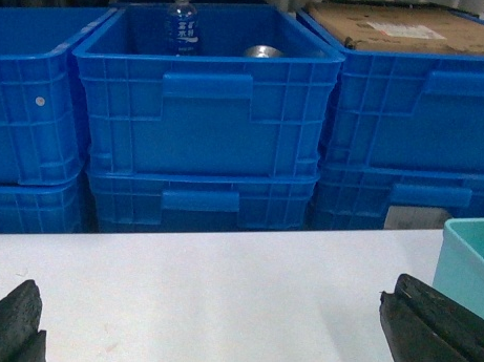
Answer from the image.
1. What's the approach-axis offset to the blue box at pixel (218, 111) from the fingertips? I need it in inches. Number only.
16.3
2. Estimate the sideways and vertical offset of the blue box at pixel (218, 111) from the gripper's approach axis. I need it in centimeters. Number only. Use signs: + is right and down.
(4.0, 11.0)
